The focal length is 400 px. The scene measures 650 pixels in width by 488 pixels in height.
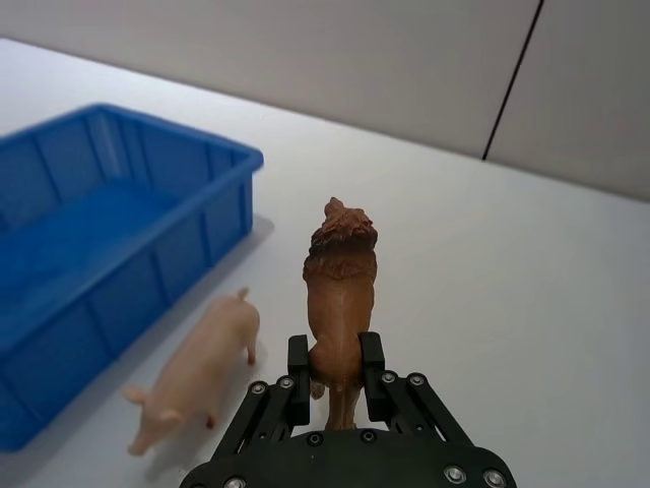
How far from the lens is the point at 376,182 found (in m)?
0.44

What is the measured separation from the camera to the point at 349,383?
0.517 feet

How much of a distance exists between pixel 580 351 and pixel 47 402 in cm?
33.0

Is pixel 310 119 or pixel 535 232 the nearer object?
pixel 535 232

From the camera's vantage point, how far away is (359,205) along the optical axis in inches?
15.64

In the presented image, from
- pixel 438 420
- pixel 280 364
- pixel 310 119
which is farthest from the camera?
pixel 310 119

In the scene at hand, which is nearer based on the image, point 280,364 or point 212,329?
point 212,329

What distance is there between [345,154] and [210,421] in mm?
347

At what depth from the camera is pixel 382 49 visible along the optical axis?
48.1cm

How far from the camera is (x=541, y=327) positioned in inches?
11.43

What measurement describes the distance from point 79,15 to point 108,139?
40.3 centimetres

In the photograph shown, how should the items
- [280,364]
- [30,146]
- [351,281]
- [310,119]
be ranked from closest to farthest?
[351,281], [280,364], [30,146], [310,119]

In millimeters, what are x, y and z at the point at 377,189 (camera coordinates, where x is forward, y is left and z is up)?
(424, -57, 58)

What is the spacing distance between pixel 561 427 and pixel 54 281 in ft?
1.14

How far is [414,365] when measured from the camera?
26.1 centimetres

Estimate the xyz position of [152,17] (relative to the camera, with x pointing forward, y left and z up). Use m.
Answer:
(0.571, 0.246, 0.327)

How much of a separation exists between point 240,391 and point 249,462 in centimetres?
13.9

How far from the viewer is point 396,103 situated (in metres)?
0.51

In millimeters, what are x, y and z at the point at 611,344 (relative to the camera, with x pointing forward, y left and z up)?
(283, -206, -71)

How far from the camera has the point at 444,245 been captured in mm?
359

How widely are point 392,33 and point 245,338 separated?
1.331 ft

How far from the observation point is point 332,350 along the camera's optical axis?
16.0cm
